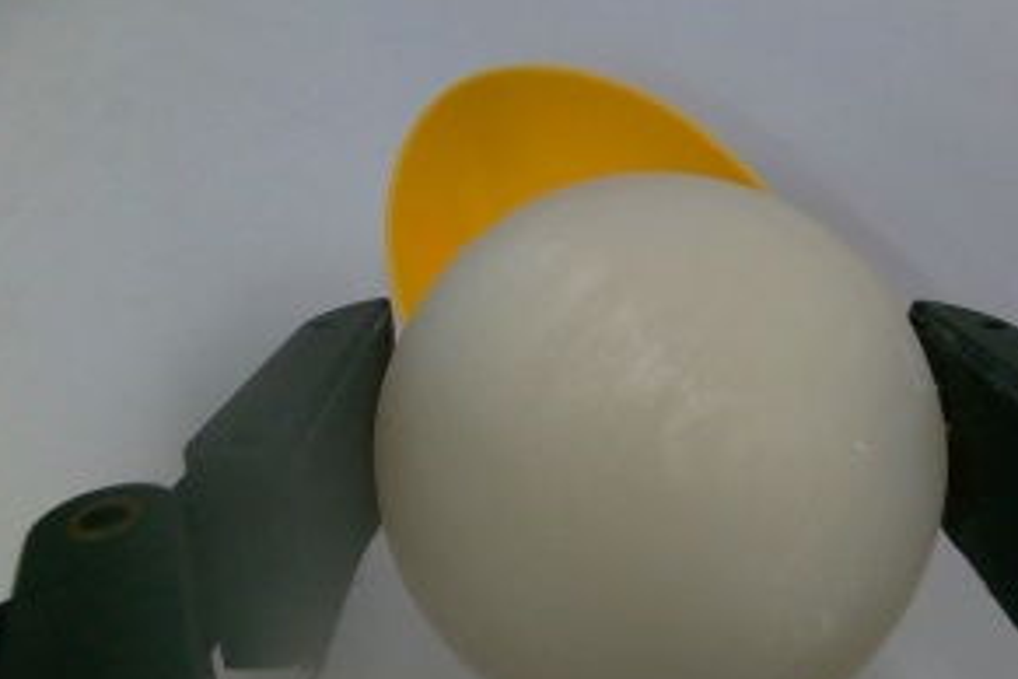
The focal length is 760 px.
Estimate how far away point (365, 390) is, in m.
0.085
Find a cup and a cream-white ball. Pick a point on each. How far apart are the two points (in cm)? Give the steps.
Cup: pixel (533, 159), depth: about 17.5 cm
Cream-white ball: pixel (659, 442), depth: about 7.1 cm
Difference across the image: about 4.9 cm
Depth difference = 17.5 - 7.1 = 10.4 cm
Distance = sqrt(difference across the image^2 + depth difference^2) = sqrt(4.9^2 + 10.4^2) = 11.5 cm
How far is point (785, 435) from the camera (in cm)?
7.3
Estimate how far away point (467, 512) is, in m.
0.075
